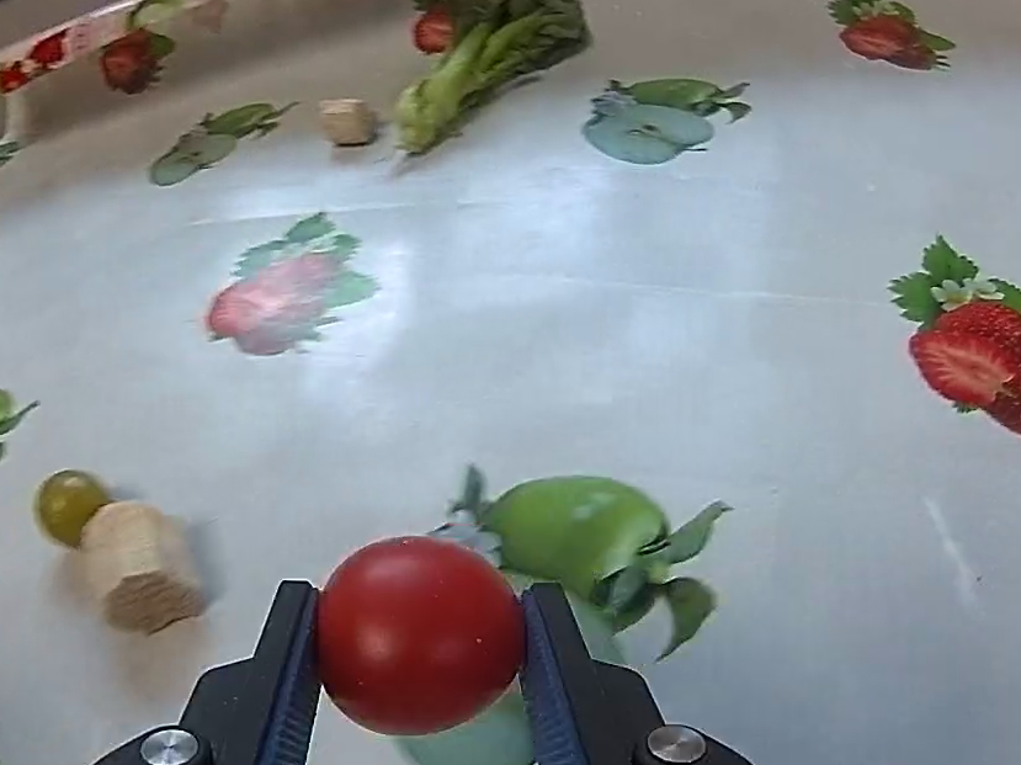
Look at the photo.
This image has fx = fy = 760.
Operator: If someone blew on the green fruit at (70, 497) from the side facing the middle of the photo, which way would it drift in the image, right or left?
1) left
2) right
Robot: 1
Operator: Which way, right or left in the camera view, would the red tomato at (419, 636) need to slide to close the horizontal gap with the green fruit at (70, 497)?
1) left
2) right
Robot: 1
